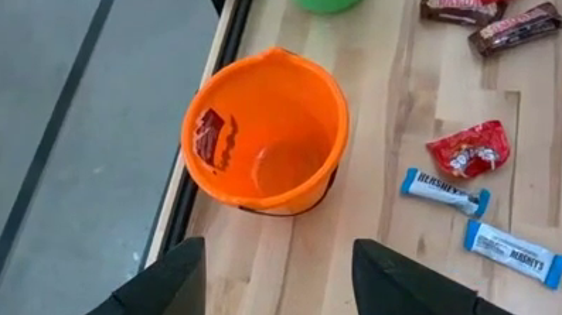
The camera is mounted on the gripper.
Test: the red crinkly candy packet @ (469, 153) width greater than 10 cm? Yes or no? no
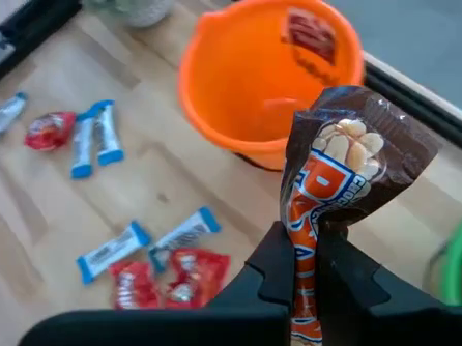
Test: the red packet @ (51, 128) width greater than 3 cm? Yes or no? yes
